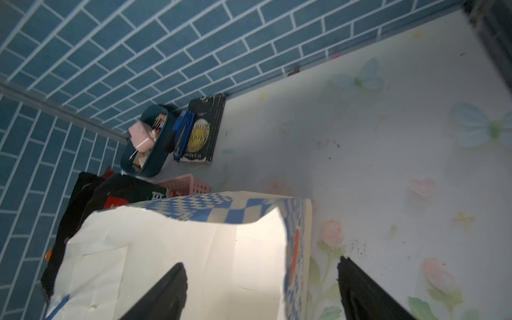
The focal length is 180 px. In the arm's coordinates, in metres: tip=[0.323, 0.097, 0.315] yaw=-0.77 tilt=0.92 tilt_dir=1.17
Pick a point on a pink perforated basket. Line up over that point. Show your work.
Pink perforated basket: at (185, 184)
Where the gripper would land: (326, 248)
Gap right in the image ~ -0.345 m
Gap up in the image ~ 0.145 m
Image right, in the arm's axes = (cos(yaw), sin(yaw)) = (cos(-0.77), sin(-0.77)) = (0.718, -0.696)
Image up, in the arm's axes = (-sin(yaw), cos(yaw)) = (0.696, 0.718)
Move = gap right * image right + gap up * image up = -0.345 * (0.718, -0.696) + 0.145 * (0.696, 0.718) = (-0.147, 0.344) m
Goal = tip + move = (0.323, 0.097) + (-0.147, 0.344) = (0.176, 0.441) m
Distance to move = sqrt((-0.147)**2 + 0.344**2) = 0.374 m
Lined up already (within 0.02 m)? 0.374 >= 0.02, so no
